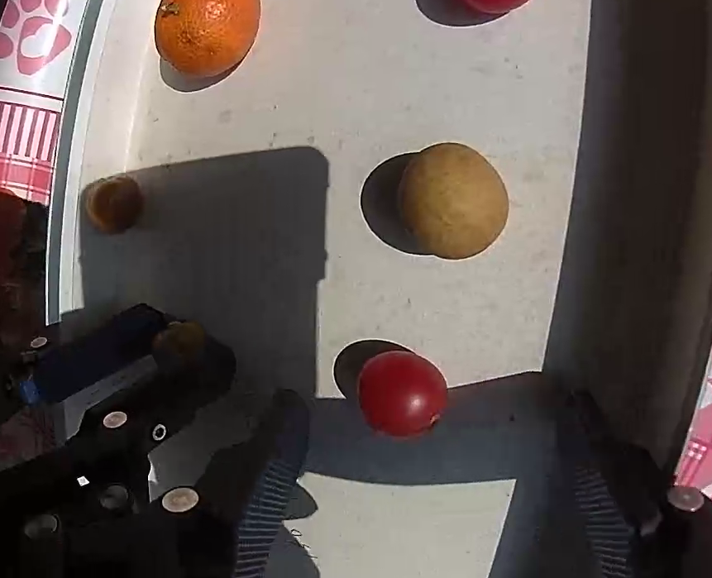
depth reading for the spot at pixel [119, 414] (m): 0.118
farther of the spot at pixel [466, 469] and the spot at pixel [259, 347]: spot at pixel [259, 347]
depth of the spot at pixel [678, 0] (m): 0.098
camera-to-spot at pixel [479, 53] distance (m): 0.125
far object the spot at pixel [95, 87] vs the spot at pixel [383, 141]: spot at pixel [95, 87]
